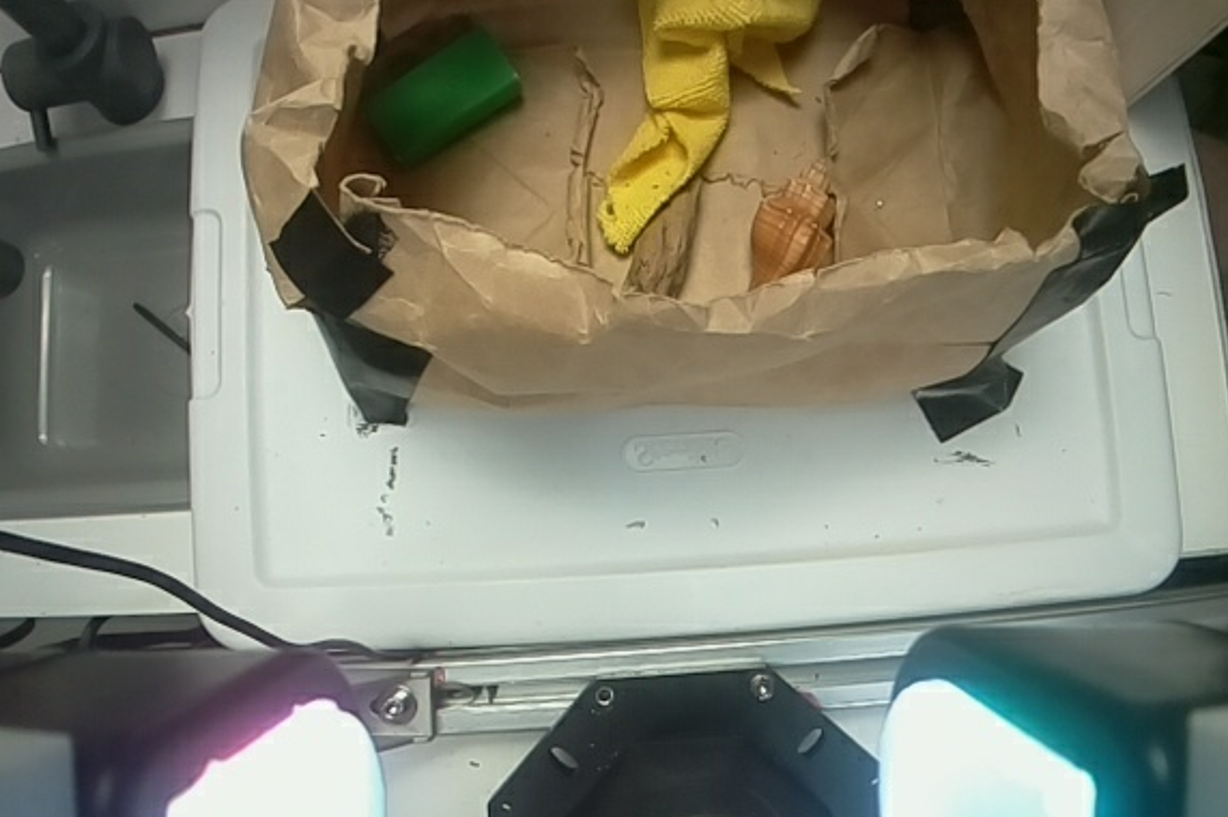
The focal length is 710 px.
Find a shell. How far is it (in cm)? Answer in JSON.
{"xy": [790, 239], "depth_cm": 27.3}
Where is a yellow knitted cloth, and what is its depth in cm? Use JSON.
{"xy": [717, 9], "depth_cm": 26.4}
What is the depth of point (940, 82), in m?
0.291
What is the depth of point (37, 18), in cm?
27.0
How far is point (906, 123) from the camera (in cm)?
29.4
